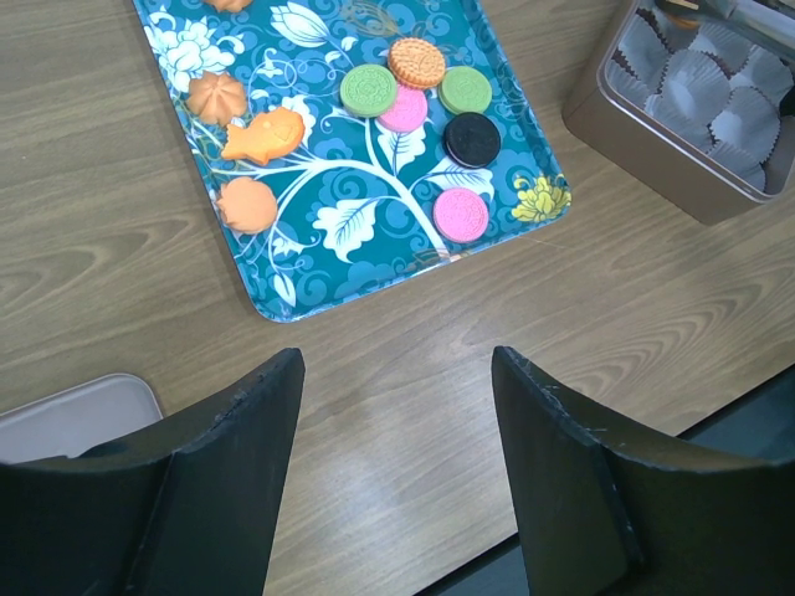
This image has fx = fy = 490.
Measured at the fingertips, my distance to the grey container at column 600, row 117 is 34.4 cm.
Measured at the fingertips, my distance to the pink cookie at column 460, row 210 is 24.7 cm.
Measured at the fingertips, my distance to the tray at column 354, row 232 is 22.2 cm.
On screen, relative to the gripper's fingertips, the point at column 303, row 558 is lower.
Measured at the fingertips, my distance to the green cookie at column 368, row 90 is 28.7 cm.
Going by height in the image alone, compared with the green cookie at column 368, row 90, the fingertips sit lower.
